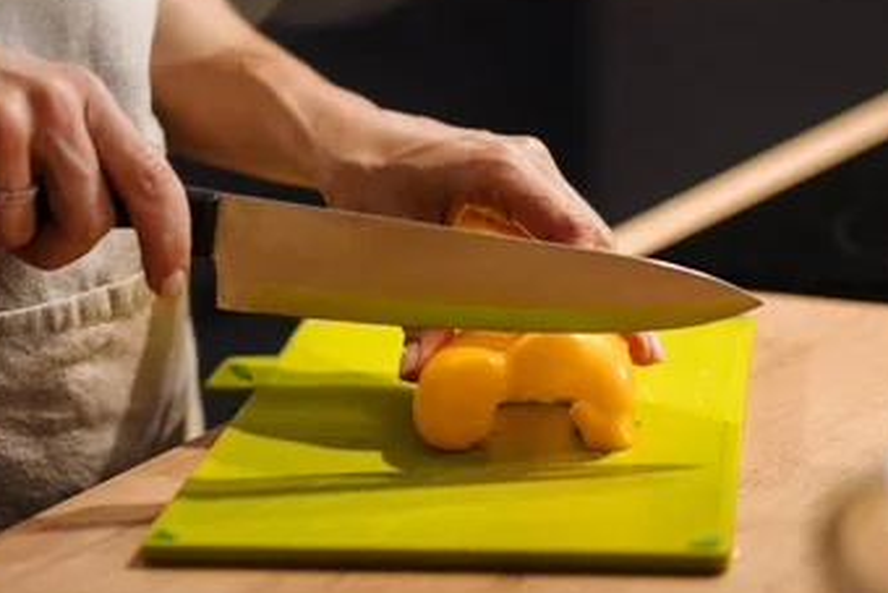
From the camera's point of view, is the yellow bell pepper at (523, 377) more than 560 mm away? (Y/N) Y
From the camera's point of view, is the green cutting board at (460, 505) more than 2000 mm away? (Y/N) N
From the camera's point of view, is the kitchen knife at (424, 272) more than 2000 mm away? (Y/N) N
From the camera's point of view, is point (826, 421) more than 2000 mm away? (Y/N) N
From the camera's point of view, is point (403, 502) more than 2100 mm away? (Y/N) N
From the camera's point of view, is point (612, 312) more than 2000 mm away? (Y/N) N
